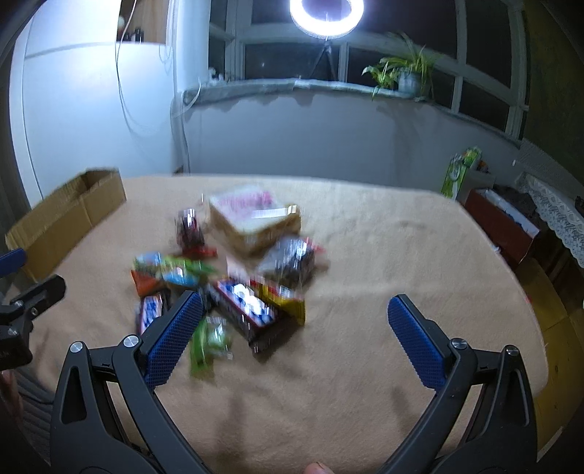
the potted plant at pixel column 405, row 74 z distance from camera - 569 mm
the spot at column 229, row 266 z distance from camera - 228 mm
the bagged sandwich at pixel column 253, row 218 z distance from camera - 249 mm
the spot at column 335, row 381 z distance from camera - 134 mm
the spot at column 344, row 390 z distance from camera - 128 mm
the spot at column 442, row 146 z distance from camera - 696 mm
